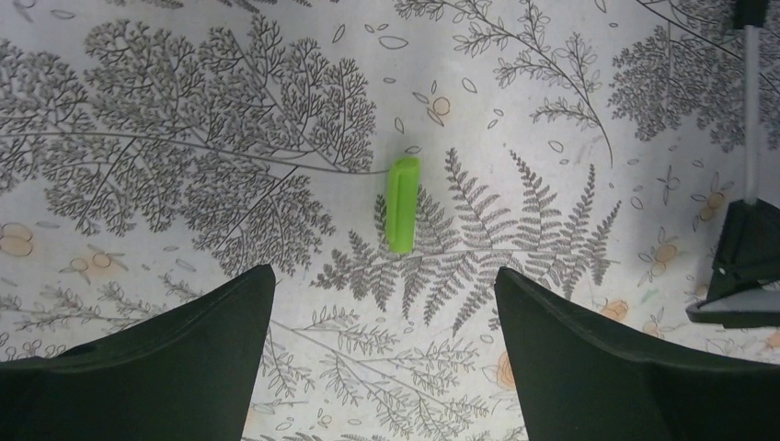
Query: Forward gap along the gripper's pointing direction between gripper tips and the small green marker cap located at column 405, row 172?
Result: 0.041 m.
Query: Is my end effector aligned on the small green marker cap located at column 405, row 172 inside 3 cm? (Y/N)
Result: Y.
